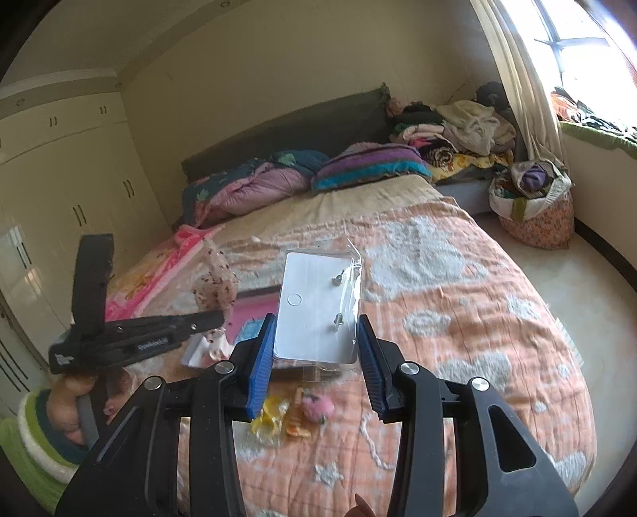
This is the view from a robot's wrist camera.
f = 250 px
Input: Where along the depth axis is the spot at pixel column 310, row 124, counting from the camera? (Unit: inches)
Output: 75.5 in
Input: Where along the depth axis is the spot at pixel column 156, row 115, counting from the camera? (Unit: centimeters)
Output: 208.1 cm
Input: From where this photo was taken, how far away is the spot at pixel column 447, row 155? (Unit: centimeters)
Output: 132.2 cm
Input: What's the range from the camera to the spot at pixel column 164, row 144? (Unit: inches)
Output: 88.6 in
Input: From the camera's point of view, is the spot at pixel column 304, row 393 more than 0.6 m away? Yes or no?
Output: no
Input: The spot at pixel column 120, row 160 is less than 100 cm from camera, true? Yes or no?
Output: no
